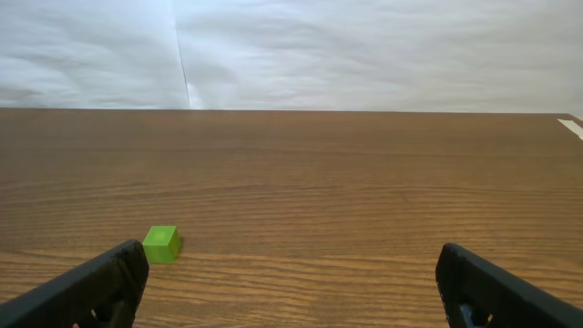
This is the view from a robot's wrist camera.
What's the depth of the small green cube at <162, 241> in this frame?
a) 0.29 m
b) 0.56 m
a) 0.29 m
Camera view: the small green cube at <162, 241> left or right of the gripper?
a) right
b) left
b) left
